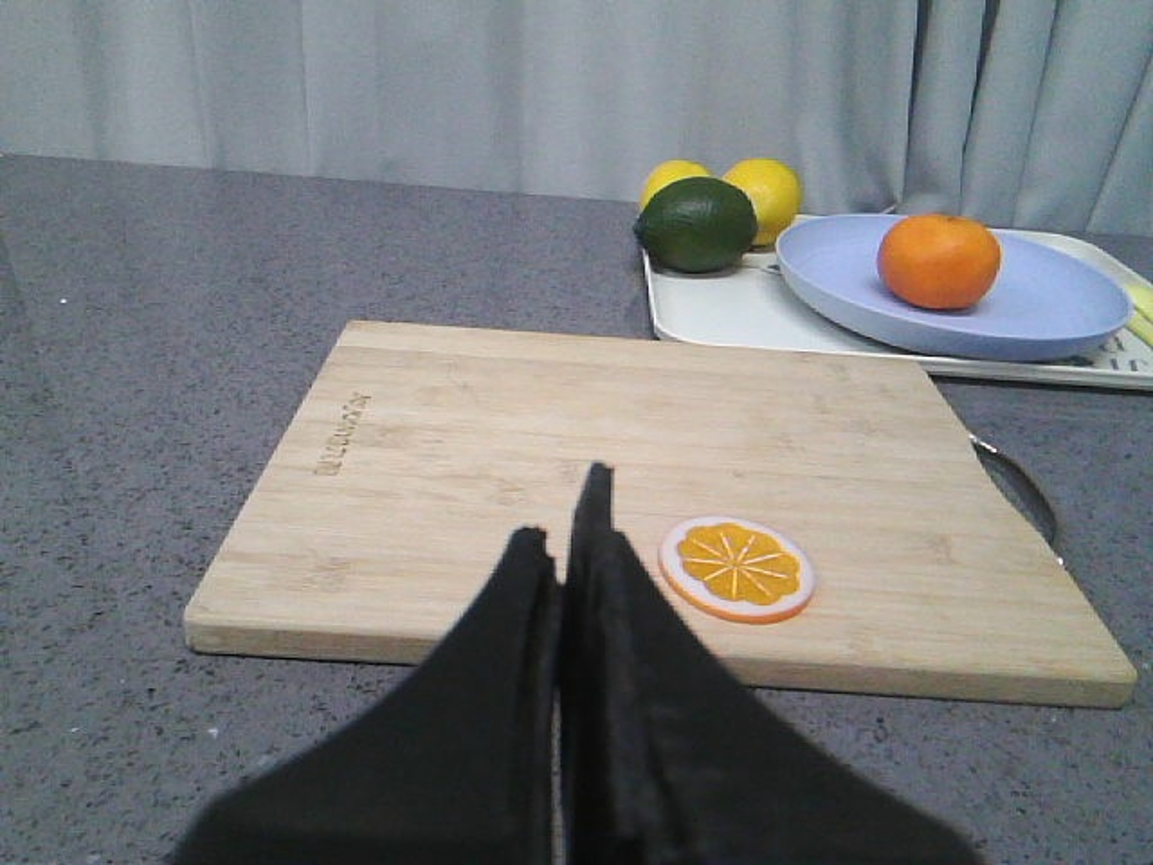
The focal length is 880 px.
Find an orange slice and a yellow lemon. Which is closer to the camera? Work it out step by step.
Orange slice: pixel (730, 566), depth ≈ 33.3 cm
Yellow lemon: pixel (770, 184), depth ≈ 66.9 cm
Comparison: 33.3 < 66.9
Answer: orange slice
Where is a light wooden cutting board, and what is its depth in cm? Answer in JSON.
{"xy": [435, 440], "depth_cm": 40.1}
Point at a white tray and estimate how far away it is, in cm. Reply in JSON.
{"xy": [739, 307], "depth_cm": 59.7}
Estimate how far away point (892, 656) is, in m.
0.306
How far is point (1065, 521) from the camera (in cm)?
41.0
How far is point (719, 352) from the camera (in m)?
0.500
